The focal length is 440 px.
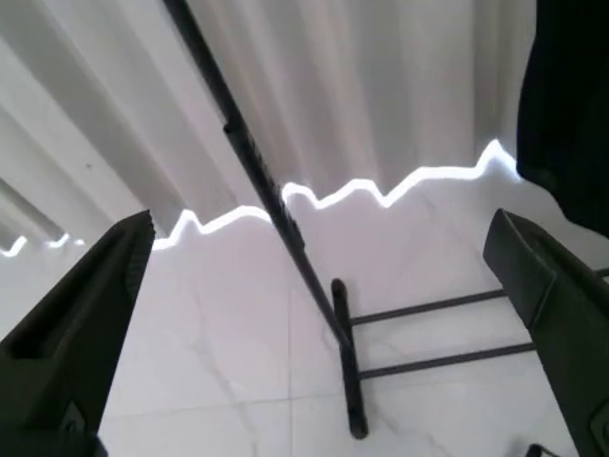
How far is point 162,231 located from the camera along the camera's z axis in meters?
1.425

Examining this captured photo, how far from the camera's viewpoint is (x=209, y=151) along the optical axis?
1.194 metres

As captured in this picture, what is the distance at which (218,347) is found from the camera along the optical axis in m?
1.189

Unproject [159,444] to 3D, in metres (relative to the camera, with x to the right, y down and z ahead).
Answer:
(-0.362, 0.540, 1.065)

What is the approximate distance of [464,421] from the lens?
0.945 m

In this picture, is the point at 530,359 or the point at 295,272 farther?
the point at 295,272

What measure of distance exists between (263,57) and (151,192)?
572 mm

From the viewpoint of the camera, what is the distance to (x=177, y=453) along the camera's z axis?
3.408 ft

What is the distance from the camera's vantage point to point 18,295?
1.481m

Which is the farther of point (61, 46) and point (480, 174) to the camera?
point (480, 174)

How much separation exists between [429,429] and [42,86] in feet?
3.918

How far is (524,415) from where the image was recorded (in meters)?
0.927

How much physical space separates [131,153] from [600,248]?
1.248 m

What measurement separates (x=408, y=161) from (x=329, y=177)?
0.232 m

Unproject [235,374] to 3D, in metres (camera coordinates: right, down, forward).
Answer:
(-0.181, 0.381, 1.130)

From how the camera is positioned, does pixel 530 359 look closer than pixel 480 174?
Yes

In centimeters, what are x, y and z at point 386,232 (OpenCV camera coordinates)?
(23.4, 1.2, 127.0)

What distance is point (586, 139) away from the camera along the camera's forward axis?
2.192 ft

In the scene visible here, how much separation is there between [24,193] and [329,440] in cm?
115.7

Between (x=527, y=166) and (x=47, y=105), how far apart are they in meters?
1.099

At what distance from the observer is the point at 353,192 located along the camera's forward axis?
1349 mm
